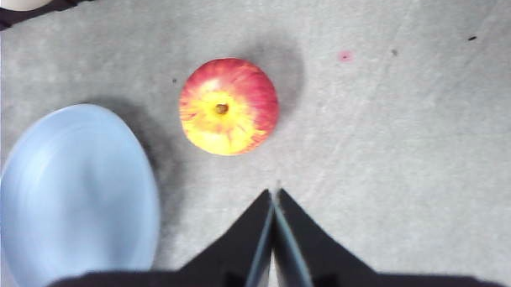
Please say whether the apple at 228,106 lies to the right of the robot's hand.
no
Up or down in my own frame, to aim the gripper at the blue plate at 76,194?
down
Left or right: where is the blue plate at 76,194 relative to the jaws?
left
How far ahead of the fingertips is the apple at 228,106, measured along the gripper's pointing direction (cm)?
14.4 centimeters
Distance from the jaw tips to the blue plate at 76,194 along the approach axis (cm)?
22.2 centimeters
